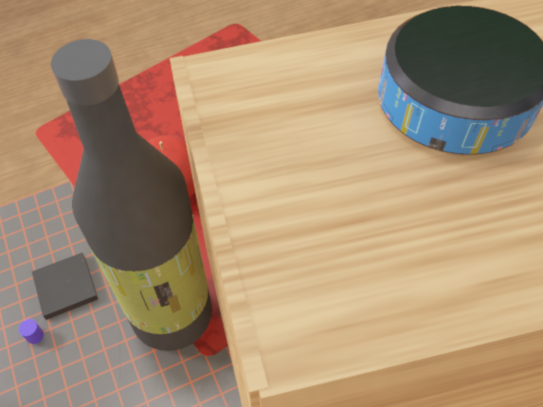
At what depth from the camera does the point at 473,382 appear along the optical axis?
30.8 cm

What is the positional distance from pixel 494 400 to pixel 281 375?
0.182m

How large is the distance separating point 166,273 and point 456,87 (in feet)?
0.727

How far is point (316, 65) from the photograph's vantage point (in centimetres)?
35.1

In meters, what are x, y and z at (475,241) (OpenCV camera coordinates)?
(0.096, 0.018, 0.281)

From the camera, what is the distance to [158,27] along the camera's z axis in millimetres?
1686

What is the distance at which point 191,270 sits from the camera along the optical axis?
425mm

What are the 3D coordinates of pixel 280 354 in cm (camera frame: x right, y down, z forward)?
(0.3, 6.5, 24.9)

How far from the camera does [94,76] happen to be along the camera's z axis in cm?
27.3

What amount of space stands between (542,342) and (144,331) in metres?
0.310

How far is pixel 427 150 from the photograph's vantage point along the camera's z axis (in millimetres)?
313

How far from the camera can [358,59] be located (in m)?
0.354

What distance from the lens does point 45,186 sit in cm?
135.7

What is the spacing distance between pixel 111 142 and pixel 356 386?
0.583ft

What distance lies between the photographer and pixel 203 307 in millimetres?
485

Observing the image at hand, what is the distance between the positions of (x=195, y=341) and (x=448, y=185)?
0.295 meters

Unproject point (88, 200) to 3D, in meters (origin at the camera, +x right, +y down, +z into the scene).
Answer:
(-0.110, -0.002, 0.342)
